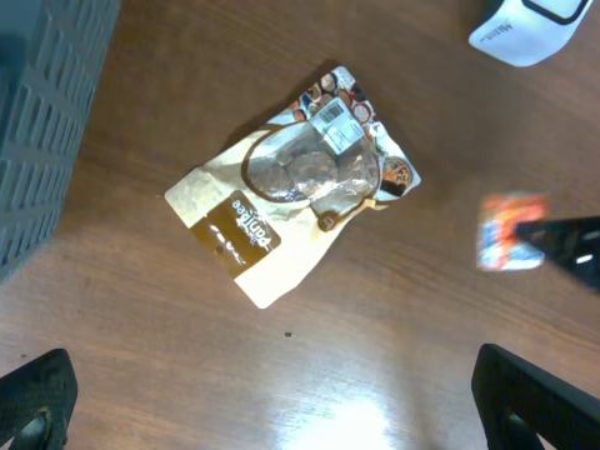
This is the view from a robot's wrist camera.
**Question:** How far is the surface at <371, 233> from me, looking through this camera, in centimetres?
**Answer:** Approx. 47 centimetres.

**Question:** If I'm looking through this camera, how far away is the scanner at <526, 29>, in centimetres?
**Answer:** Approx. 43 centimetres.

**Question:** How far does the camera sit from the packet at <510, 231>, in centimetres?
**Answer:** Approx. 42 centimetres.

